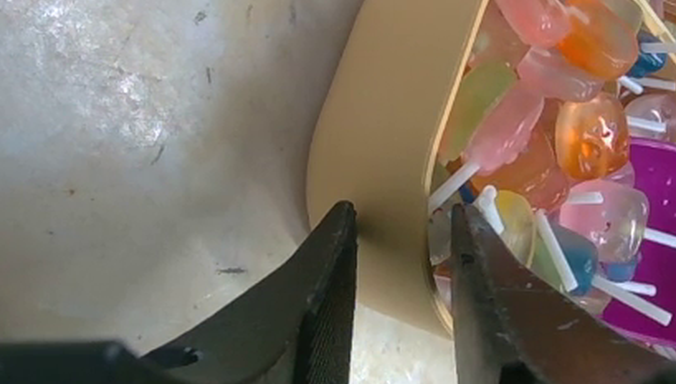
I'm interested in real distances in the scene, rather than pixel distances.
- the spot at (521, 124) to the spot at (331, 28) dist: 0.052 meters
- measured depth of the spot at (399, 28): 0.152 meters
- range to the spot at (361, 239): 0.154 meters
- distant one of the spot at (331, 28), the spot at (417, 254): the spot at (331, 28)
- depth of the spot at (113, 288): 0.146 meters
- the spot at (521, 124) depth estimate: 0.156 meters
